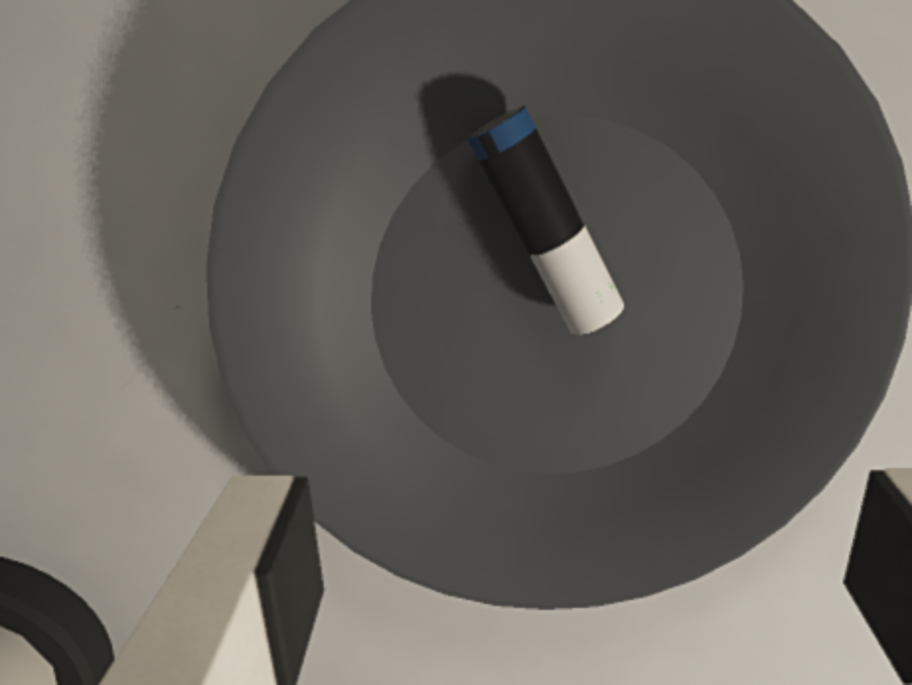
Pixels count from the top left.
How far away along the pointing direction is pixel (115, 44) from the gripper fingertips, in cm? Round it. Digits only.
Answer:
17
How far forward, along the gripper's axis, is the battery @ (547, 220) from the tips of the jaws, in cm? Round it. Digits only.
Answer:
15
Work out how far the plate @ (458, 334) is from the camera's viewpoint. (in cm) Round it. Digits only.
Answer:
26
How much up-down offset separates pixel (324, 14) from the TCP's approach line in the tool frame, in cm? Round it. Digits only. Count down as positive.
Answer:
-5
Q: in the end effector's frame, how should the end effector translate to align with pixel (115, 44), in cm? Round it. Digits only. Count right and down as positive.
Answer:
-12, -5
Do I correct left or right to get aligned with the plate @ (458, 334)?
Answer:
left
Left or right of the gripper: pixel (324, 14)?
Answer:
left
